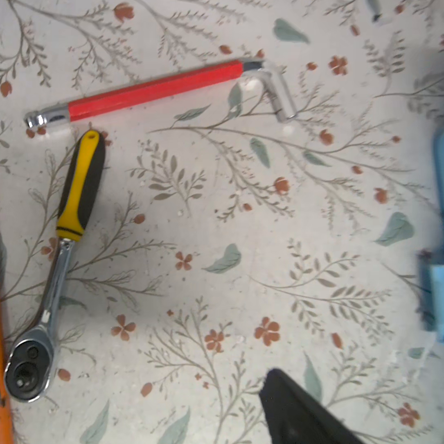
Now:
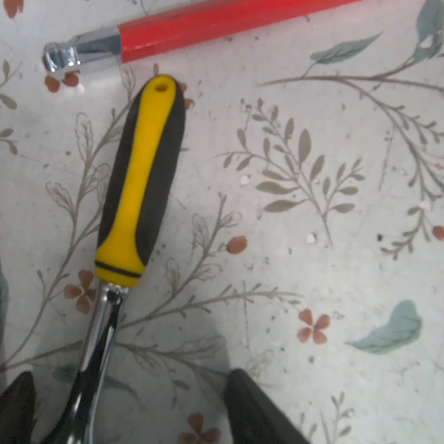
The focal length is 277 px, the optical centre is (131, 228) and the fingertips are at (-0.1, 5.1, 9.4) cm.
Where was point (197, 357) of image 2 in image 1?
[120, 282]
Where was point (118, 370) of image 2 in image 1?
[74, 293]
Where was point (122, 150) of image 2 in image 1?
[71, 169]
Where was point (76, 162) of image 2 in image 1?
[46, 177]
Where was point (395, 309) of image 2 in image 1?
[227, 248]
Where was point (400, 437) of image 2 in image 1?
[233, 318]
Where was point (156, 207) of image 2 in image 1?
[90, 197]
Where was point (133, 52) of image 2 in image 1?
[76, 116]
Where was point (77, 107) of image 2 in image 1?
[45, 146]
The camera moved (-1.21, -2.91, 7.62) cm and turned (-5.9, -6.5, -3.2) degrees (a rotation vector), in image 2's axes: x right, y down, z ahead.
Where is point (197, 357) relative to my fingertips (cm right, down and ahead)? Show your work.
Match in image 1: (120, 282)
Lens distortion: small
With the camera's turn undone = (120, 282) rotated by (5.9, 6.5, 3.2) degrees = (149, 253)
Shift in y = 253 - 357 = -104 px
Pixels from centre = 253 - 228 = 25 px
Depth = (focal length × move down - pixels from centre × move ahead) / shift = (277 × (-2.91) - 25 × 7.62) / (-104) = (-806.07 - 190.5) / (-104) = -996.57 / (-104) = 9.6 cm
Right of the camera ≈ 2.3 cm
Down from the camera ≈ 4.2 cm
Offset = (right, down, depth) - fingertips = (2.3, 4.2, 9.6) - (-0.1, 5.1, 9.4) = (2.4, -0.9, 0.2) cm
Between the fingers? maybe
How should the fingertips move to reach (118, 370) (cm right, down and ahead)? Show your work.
Match in image 1: (74, 293)
Lens distortion: small
With the camera's turn undone = (74, 293) rotated by (5.9, 6.5, 3.2) degrees = (104, 260)
Shift in y = 260 - 370 = -110 px
Pixels from centre = 260 - 228 = 32 px
Depth = (focal length × move down - pixels from centre × move ahead) / shift = (277 × (-2.91) - 32 × 7.62) / (-110) = (-806.07 - 243.84) / (-110) = -1049.91 / (-110) = 9.5 cm
Right of the camera ≈ -0.5 cm
Down from the camera ≈ 4.6 cm
Offset = (right, down, depth) - fingertips = (-0.5, 4.6, 9.5) - (-0.1, 5.1, 9.4) = (-0.4, -0.5, 0.1) cm
Between the fingers? yes
